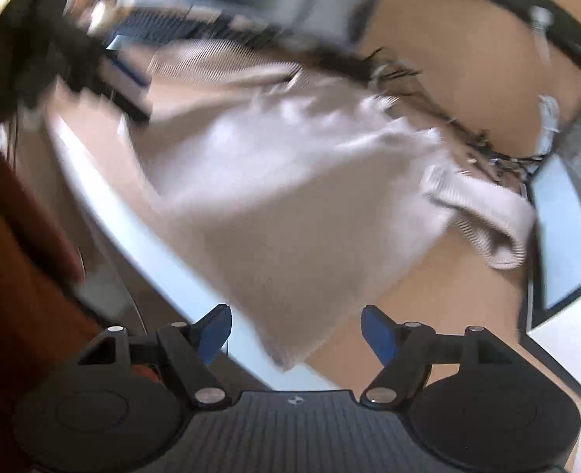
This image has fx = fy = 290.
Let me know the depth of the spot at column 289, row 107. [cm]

Roughly 36.9cm

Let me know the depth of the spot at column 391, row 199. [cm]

Roughly 28.5cm

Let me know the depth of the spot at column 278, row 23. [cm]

Roughly 38.9cm

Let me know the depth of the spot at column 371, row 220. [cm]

Roughly 26.4cm

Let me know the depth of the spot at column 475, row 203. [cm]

Roughly 29.4cm

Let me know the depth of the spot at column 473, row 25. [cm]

Roughly 35.1cm

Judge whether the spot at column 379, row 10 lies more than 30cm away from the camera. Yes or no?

Yes

